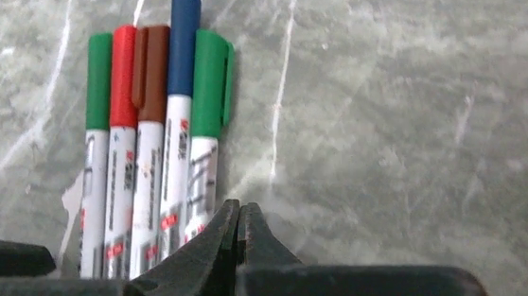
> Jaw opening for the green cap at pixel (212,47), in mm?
15 mm
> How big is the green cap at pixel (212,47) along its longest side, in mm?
39 mm
